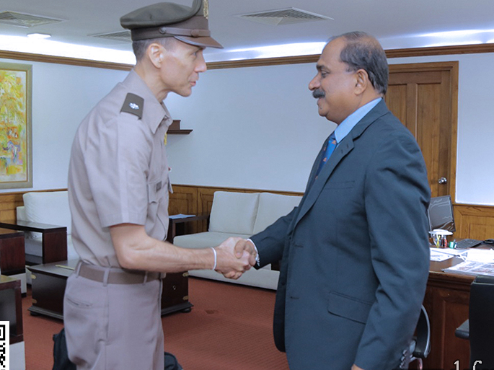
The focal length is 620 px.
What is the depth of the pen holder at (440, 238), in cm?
411.7
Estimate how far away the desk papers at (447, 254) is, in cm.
377.1
